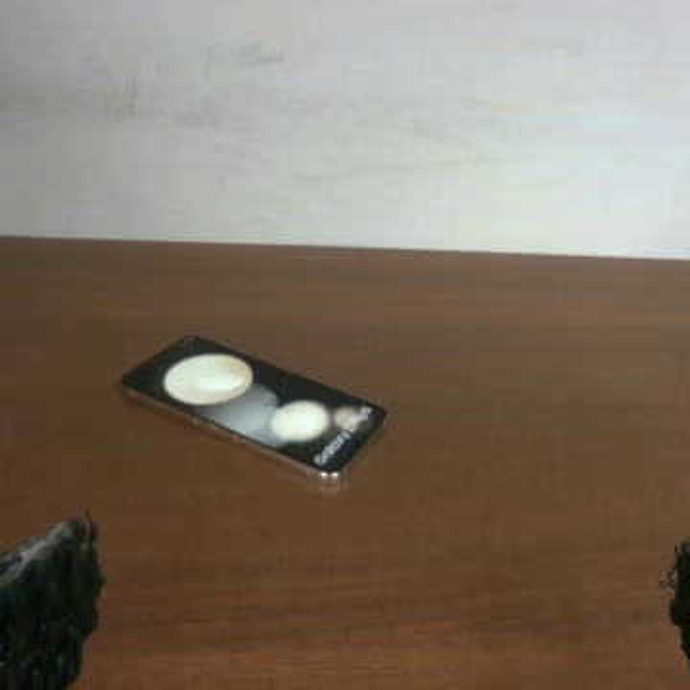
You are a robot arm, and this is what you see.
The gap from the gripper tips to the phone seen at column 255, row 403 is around 31.5 centimeters.
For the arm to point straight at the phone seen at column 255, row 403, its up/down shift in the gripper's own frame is 13.5 centimeters down.
